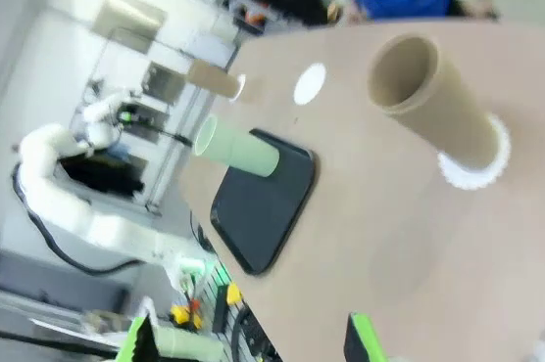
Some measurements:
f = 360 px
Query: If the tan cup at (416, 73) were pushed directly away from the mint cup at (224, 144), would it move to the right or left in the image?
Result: right
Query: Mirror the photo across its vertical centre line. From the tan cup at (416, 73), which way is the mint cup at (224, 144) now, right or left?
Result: right
